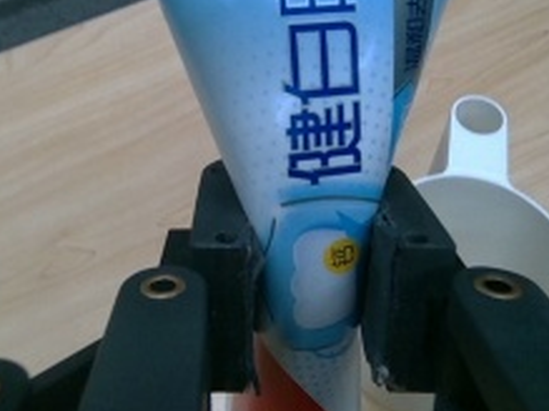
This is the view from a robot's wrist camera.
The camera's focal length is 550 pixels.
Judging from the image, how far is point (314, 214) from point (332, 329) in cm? 2.1 cm.
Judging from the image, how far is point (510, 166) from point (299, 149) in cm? 28.5 cm.
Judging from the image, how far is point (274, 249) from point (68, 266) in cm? 23.9 cm.
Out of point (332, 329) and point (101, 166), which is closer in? Point (332, 329).
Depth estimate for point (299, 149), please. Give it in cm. 8.1 cm.
